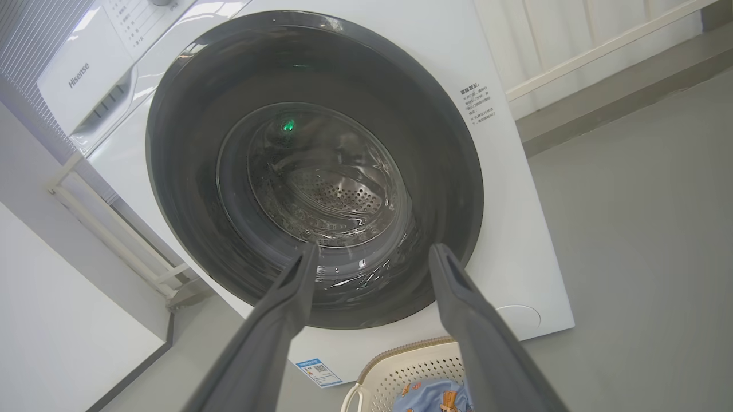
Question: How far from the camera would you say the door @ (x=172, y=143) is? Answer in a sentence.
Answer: Looking through the camera, the door @ (x=172, y=143) is about 14.1 inches away.

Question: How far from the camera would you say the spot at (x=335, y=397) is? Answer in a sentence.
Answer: Looking through the camera, the spot at (x=335, y=397) is about 25.0 inches away.

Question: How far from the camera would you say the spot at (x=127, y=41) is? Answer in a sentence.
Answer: Looking through the camera, the spot at (x=127, y=41) is about 13.0 inches away.

